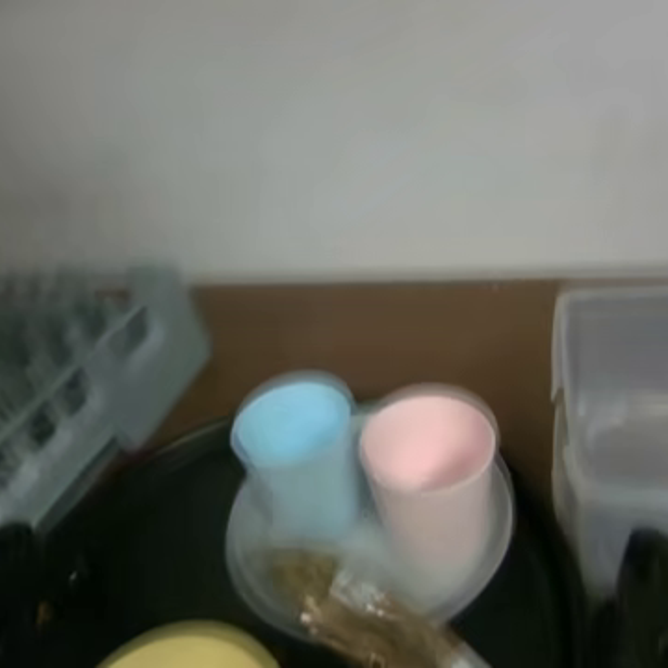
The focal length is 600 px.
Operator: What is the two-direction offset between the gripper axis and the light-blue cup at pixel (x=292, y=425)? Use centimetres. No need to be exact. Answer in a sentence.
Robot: To line the gripper up with the light-blue cup at pixel (x=292, y=425) in its own frame, it should move 2 centimeters to the left and 15 centimeters down.
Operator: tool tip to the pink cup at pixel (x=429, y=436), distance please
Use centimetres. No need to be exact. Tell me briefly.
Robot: About 28 centimeters from the pink cup at pixel (x=429, y=436).
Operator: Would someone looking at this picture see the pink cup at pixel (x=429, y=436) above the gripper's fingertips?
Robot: Yes.
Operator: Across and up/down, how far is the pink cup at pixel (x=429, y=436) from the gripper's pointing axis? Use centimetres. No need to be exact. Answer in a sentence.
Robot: The in-plane displacement from the gripper axis to the pink cup at pixel (x=429, y=436) amounts to 6 centimeters to the right and 14 centimeters down.
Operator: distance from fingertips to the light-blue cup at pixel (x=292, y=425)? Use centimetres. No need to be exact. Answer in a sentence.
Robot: The light-blue cup at pixel (x=292, y=425) is 31 centimeters away.
